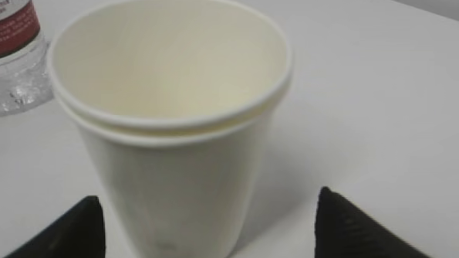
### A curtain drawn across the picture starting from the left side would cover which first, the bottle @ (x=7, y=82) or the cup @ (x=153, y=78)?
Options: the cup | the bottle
the bottle

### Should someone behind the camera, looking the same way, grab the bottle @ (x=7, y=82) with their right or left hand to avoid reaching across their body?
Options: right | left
left

